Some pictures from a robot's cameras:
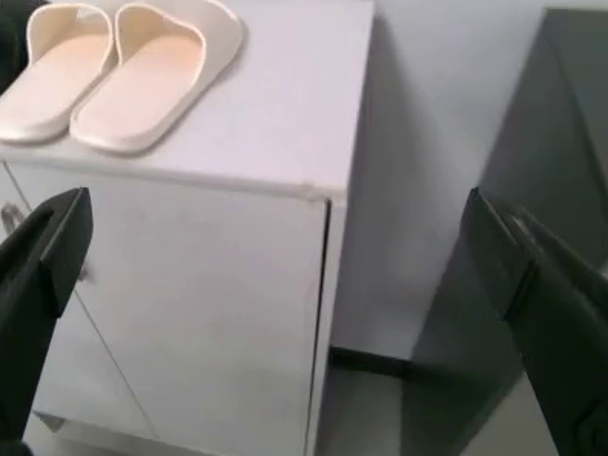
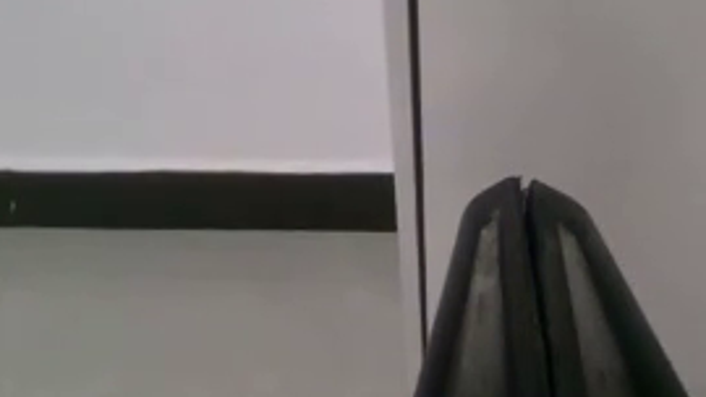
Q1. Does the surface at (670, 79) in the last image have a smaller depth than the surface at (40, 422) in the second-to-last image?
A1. Yes.

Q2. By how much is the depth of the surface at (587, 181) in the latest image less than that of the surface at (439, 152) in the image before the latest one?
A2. 27.0 cm.

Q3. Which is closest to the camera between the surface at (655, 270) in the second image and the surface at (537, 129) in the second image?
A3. The surface at (537, 129) in the second image.

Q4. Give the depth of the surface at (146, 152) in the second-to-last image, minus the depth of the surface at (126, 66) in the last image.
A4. -25.9 cm.

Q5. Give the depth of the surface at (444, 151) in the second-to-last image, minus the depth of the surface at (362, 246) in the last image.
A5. -10.1 cm.

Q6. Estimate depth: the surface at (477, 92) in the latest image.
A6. 31.8 cm.

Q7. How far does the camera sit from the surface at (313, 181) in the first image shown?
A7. 35.3 cm.

